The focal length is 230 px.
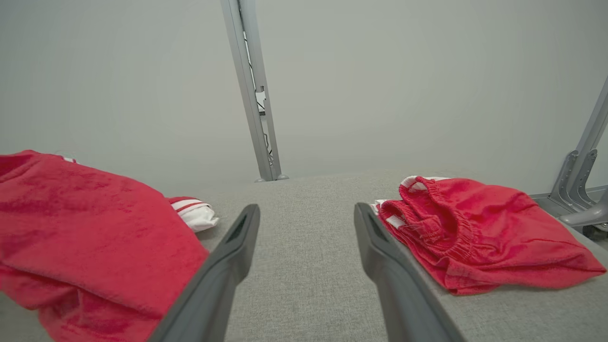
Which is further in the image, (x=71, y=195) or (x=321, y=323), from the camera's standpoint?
(x=71, y=195)

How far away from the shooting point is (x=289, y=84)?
2.036 ft

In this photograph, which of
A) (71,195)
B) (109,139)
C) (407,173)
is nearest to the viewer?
(71,195)

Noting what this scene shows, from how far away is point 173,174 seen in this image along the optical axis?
2.357 feet

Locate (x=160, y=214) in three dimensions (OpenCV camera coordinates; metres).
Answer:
(-0.148, 0.025, 0.241)

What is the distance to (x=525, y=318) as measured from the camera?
0.172 meters

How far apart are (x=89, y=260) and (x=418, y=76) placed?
2.420 ft

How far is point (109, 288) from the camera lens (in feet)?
0.593

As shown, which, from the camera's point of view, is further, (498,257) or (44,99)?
(44,99)

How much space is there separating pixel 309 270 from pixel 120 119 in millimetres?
710

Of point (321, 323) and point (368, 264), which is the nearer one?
point (368, 264)

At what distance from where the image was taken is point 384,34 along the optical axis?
0.568m

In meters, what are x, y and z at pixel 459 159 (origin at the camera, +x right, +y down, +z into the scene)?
(0.492, -0.098, 0.734)

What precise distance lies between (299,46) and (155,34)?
34.7 centimetres

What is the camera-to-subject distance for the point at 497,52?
58.8 cm

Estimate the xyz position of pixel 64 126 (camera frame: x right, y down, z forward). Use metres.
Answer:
(-0.676, -0.180, 0.635)

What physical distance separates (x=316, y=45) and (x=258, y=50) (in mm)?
146

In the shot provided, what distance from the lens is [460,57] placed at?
1.948ft

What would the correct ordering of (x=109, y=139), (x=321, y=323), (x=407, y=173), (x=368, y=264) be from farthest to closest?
(x=109, y=139)
(x=407, y=173)
(x=321, y=323)
(x=368, y=264)

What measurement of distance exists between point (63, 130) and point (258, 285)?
81.0 centimetres

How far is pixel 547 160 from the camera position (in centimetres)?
74.1

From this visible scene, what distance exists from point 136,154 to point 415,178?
752mm

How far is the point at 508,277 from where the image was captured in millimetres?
186
